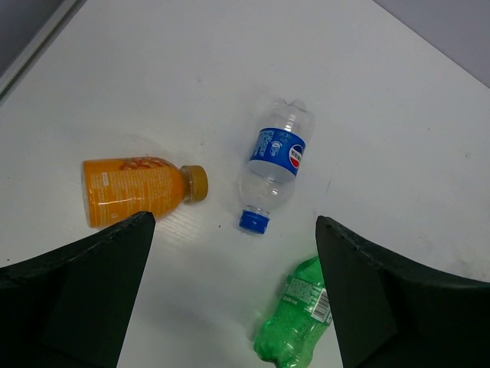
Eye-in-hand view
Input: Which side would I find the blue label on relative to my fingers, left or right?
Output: right
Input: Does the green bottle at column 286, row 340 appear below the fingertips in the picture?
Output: yes
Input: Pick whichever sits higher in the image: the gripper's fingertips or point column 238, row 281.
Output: the gripper's fingertips
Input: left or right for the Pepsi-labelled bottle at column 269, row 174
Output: right
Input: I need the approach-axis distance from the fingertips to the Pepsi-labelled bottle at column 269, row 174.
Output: 135 mm
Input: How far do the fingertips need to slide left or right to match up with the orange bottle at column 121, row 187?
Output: left 102 mm
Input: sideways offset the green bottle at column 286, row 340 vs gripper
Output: right 49 mm
